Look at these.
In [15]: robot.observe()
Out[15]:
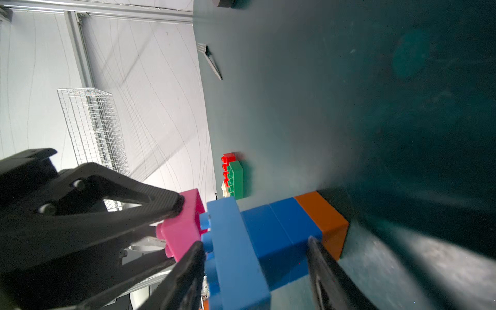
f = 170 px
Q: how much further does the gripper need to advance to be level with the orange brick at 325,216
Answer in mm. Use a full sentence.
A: In the pointing direction, the distance still to close between the jaws and the orange brick at 325,216 is 15 mm.
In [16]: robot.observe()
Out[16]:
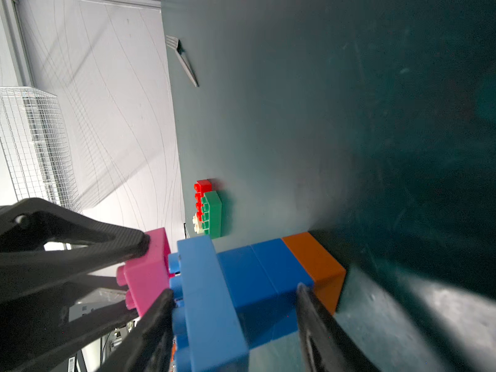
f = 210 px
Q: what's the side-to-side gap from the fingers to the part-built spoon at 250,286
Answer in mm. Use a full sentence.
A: The TCP must translate sideways to align with the part-built spoon at 250,286, by 10 mm right.
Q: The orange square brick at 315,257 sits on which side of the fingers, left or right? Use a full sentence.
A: Relative to the end effector, the orange square brick at 315,257 falls on the right.
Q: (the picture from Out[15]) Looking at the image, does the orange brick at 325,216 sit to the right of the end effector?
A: Yes.
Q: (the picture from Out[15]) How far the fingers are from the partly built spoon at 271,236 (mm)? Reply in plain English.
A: Straight-line range from the fingertips to the partly built spoon at 271,236: 15 mm.
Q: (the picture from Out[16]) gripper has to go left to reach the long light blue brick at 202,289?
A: Yes.
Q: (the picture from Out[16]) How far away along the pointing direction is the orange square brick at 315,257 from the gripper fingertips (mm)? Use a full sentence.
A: Along the gripper's pointing direction, the orange square brick at 315,257 lies ahead of the fingertips by 18 mm.
